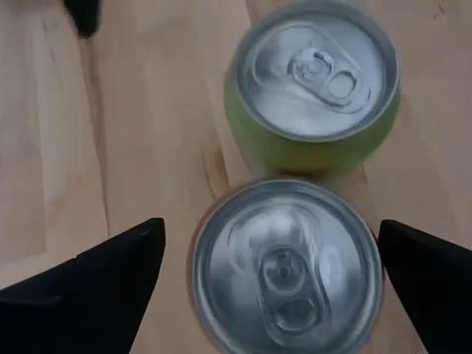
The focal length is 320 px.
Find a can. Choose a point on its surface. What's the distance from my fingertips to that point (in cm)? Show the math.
Where the fingertips would meet: at (276, 236), depth ≈ 11.0 cm
Can: at (285, 269), depth ≈ 9.2 cm
Forward = object depth - fingertip depth = 9.2 - 11.0 = -1.8 cm
Right of the fingertips ≈ 0.1 cm
Down from the fingertips ≈ 0.7 cm
Distance = sqrt(forward^2 + right^2 + down^2) = sqrt((-1.8)^2 + 0.1^2 + 0.7^2) = 1.9 cm
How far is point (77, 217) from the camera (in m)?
0.231
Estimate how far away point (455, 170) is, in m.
0.213
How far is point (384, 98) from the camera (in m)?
0.105
